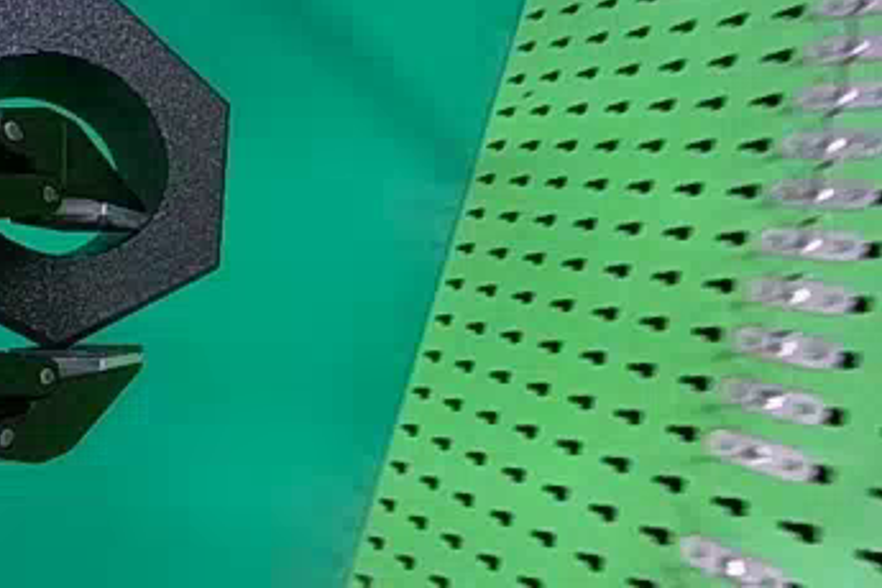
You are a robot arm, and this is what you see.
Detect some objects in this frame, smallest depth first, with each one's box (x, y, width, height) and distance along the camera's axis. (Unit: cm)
1. silver metal bracket: [708, 429, 110, 54]; 48.4 cm
2. silver metal bracket: [734, 325, 117, 46]; 49.7 cm
3. silver metal bracket: [723, 378, 108, 49]; 49.9 cm
4. silver metal bracket: [747, 276, 117, 38]; 50.3 cm
5. silver metal bracket: [759, 228, 118, 33]; 50.9 cm

